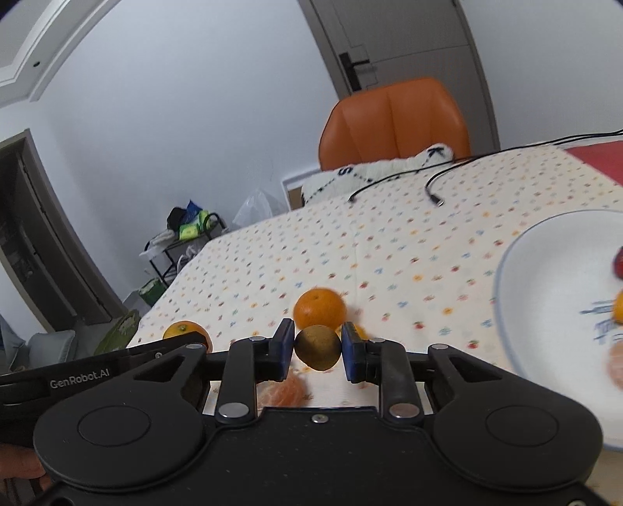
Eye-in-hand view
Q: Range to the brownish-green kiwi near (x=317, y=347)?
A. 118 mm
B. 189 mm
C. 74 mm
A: A
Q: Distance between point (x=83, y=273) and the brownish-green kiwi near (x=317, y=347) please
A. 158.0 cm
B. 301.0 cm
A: B
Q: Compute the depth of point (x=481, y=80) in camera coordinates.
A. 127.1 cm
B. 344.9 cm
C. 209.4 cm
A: A
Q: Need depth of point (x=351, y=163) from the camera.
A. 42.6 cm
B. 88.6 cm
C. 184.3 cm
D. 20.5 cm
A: B
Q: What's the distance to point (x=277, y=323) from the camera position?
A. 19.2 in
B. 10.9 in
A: B
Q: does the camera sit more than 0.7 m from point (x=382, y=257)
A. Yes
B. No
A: B
